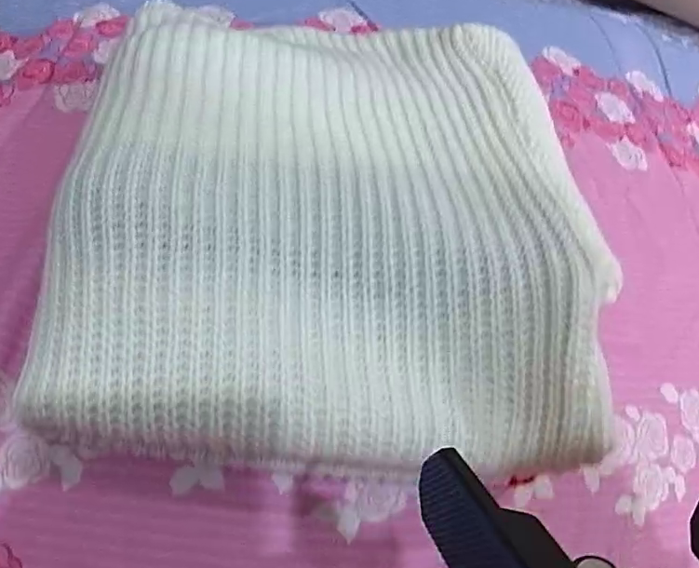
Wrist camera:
Of point (298, 50) and point (165, 439), the one sitting further away is point (298, 50).
The depth at point (177, 65) is 262 mm.
From the viewpoint of this photo, point (219, 319) is 218 mm away.
